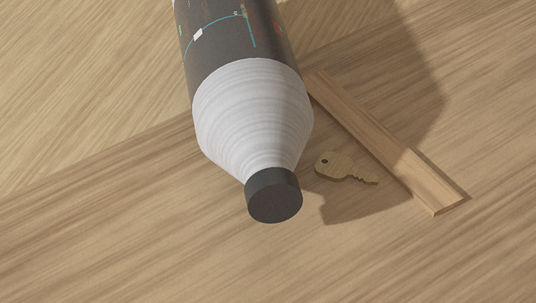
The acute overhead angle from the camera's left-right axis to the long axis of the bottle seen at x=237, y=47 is 80°.
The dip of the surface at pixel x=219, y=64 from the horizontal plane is 28°.
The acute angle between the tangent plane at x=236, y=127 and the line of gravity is 45°.
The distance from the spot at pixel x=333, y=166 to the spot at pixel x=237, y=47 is 9.3 cm.
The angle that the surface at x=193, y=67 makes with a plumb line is 28°.
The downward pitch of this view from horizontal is 42°.
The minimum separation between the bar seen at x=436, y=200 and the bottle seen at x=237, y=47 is 1.6 cm.
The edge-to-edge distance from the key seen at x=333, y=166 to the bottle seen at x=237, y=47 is 1.3 cm.
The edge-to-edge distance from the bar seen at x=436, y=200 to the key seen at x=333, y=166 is 0.9 cm.
